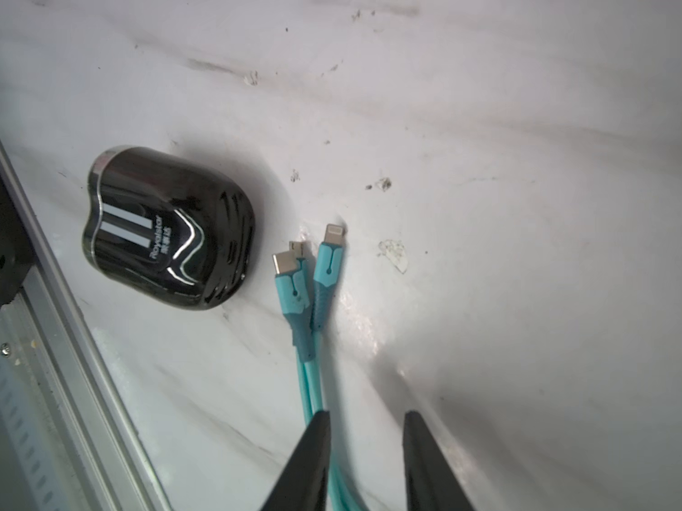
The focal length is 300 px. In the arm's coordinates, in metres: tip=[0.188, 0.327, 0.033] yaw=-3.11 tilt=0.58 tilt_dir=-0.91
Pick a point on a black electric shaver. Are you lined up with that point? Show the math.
Black electric shaver: at (167, 231)
Going straight down, the gripper lands at: (388, 403)
Error right in the image ≈ -0.075 m
Error up in the image ≈ 0.060 m
Image right, in the arm's axes = (cos(yaw), sin(yaw)) = (cos(-3.11), sin(-3.11)) = (-1.000, -0.032)
Image up, in the arm's axes = (-sin(yaw), cos(yaw)) = (0.032, -1.000)
Move = error right × image right + error up × image up = -0.075 × (-1.000, -0.032) + 0.060 × (0.032, -1.000) = (0.077, -0.058) m
New position = tip + move = (0.188, 0.327) + (0.077, -0.058) = (0.265, 0.269) m
Length of the move = √(0.077² + (-0.058)²) = 0.096 m
Lined up (within 0.02 m)? 0.096 ≥ 0.02, so no
